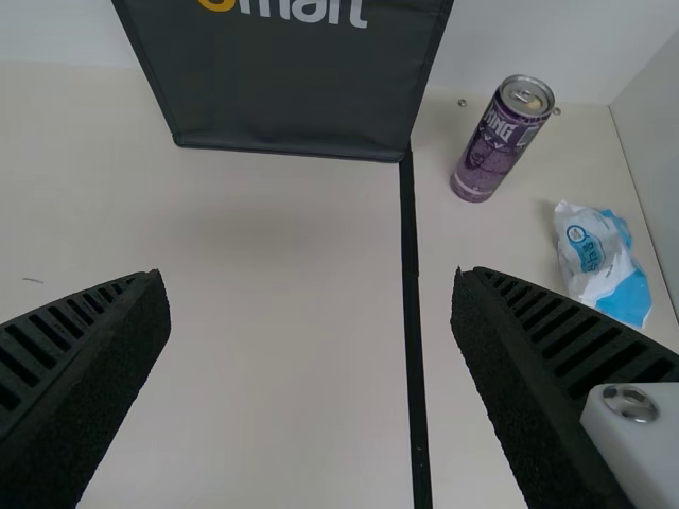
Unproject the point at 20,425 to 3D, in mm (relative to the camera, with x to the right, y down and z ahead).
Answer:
(-49, 26, 63)

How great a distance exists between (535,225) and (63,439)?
21.25 inches

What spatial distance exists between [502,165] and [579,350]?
41.3 cm

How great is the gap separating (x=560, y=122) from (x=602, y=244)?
234 millimetres

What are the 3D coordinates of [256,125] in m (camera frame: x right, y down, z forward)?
(-0.100, -0.153, 0.496)

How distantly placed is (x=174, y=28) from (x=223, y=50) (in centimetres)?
4.6

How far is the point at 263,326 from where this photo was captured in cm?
44.0

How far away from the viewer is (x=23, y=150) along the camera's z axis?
20.09 inches

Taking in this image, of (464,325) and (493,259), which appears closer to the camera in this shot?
(464,325)

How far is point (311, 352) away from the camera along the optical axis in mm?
432

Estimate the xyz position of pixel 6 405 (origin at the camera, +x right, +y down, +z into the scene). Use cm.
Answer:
(-5.5, 2.5, 6.8)

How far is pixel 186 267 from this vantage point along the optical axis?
1.511 ft

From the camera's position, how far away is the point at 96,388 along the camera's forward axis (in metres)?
0.08

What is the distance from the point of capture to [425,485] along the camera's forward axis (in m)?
0.39

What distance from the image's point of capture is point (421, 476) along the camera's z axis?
0.39m

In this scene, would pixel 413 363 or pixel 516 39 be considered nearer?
pixel 413 363

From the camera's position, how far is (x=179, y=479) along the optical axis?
0.38 metres

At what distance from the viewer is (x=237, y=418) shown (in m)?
0.40

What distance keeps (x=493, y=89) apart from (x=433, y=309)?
351 millimetres

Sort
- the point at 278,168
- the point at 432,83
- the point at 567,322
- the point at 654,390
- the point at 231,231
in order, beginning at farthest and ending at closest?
the point at 432,83, the point at 278,168, the point at 231,231, the point at 567,322, the point at 654,390

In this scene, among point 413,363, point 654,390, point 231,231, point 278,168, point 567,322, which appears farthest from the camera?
point 278,168

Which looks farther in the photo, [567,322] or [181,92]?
[181,92]

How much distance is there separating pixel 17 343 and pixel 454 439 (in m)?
0.41
